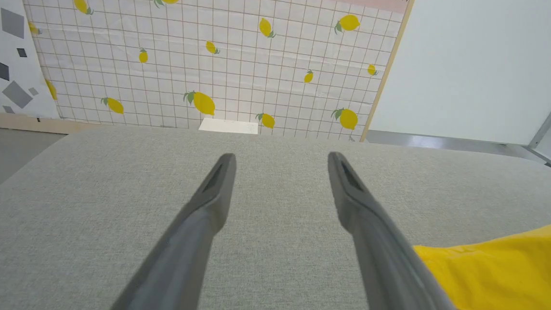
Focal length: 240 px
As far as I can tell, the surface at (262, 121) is 94.3 cm from the camera.
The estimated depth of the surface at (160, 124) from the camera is 92.3 cm.
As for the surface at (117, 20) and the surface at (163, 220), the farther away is the surface at (117, 20).
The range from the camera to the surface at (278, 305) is 19.5 cm.
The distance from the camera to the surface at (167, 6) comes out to 69.5 cm.
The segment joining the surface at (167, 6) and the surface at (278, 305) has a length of 84.2 cm.
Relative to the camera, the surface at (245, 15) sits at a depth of 72.7 cm.
